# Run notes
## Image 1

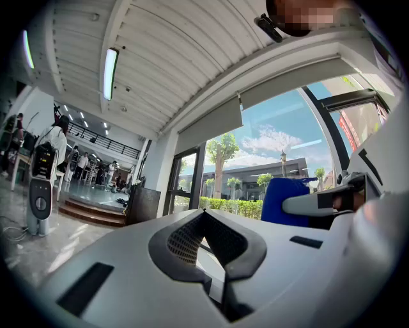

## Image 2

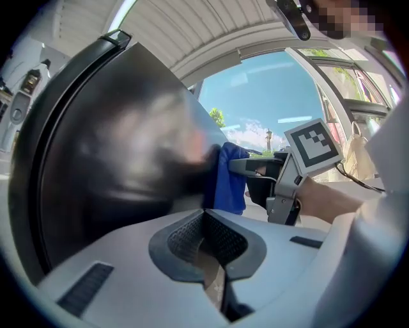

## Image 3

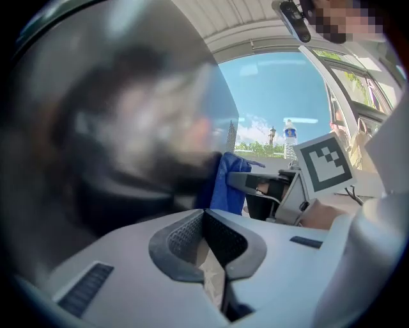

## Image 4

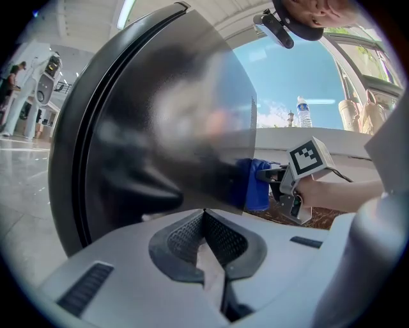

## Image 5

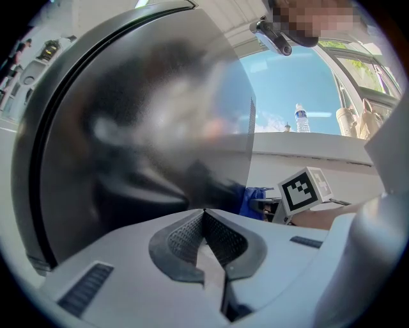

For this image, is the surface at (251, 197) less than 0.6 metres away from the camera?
Yes.
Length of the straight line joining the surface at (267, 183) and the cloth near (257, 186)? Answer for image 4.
~0.03 metres.
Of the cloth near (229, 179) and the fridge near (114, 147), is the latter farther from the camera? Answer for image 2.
No.
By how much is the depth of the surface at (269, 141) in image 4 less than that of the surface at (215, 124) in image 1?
1.17 metres.
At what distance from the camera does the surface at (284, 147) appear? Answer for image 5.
~0.32 metres.
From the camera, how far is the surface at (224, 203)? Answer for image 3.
~0.18 metres.
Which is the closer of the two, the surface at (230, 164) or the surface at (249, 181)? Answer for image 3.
The surface at (249, 181).
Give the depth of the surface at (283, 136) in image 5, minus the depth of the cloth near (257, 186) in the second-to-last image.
0.06 metres.
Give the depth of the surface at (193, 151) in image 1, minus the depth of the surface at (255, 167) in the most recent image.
1.50 metres.
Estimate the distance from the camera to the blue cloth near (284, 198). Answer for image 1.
~0.13 metres.
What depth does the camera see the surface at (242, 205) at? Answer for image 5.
~0.26 metres.
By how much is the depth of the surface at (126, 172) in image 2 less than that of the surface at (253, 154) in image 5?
0.35 metres.
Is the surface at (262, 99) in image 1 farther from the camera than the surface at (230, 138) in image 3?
Yes.
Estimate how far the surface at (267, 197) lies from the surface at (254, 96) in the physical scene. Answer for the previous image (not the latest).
~0.34 metres.
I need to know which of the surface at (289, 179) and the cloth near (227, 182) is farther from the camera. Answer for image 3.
The cloth near (227, 182).
